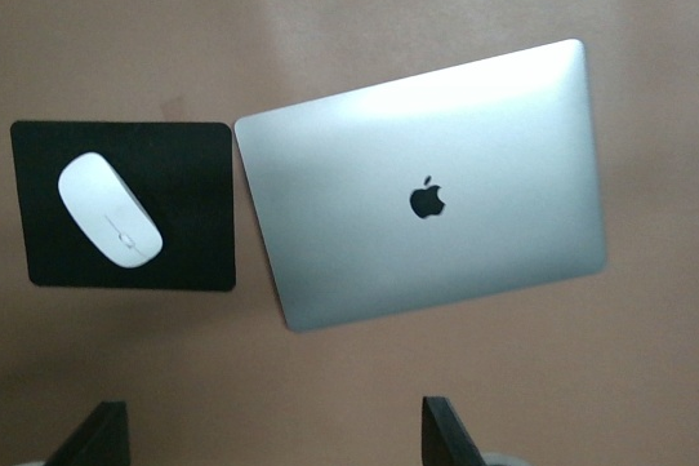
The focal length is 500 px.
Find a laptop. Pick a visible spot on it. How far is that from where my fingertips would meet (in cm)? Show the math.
Where the fingertips would meet: pixel (278, 410), depth ~ 16.4 cm
Laptop: pixel (432, 189), depth ~ 45.0 cm
Forward = object depth - fingertip depth = 45.0 - 16.4 = 28.6 cm
Right of the fingertips ~ 12.1 cm
Down from the fingertips ~ -9.1 cm
Total distance = sqrt(forward**2 + right**2 + down**2) = sqrt(28.6**2 + 12.1**2 + (-9.1)**2) = 32.4 cm
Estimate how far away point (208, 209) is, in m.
0.468
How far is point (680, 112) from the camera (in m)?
0.431
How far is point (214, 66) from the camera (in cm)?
43.8
